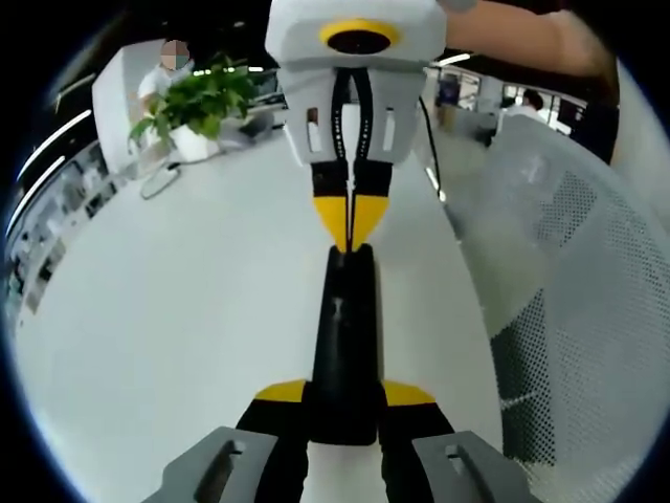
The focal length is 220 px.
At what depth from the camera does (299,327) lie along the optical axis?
15.5cm

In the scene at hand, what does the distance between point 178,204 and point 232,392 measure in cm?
35.7

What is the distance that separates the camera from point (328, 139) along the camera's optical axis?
0.379 ft

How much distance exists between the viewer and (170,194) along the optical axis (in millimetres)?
350

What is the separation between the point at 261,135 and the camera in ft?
1.69

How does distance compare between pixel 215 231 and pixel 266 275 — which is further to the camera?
pixel 215 231

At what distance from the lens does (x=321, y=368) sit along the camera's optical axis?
0.390 feet

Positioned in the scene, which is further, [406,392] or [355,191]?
[355,191]

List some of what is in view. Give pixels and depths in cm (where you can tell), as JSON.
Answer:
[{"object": "cable", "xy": [194, 162]}, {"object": "white mesh chair", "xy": [571, 283]}, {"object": "potted plant", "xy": [194, 105]}, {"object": "long black remote control", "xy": [345, 335], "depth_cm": 13.0}, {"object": "white table", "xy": [168, 314], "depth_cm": 15.8}]

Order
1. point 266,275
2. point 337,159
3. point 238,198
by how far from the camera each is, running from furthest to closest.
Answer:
point 238,198
point 266,275
point 337,159

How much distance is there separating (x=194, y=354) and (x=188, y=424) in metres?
0.06

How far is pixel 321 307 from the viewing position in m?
0.15

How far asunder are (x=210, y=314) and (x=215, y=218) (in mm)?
158

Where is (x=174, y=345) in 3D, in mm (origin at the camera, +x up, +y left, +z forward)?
(-64, 146, 139)

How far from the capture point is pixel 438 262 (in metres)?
0.19

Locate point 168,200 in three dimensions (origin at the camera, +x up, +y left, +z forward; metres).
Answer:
(0.142, 0.364, 0.328)

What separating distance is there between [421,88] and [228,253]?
0.22 metres

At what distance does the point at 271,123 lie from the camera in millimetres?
527
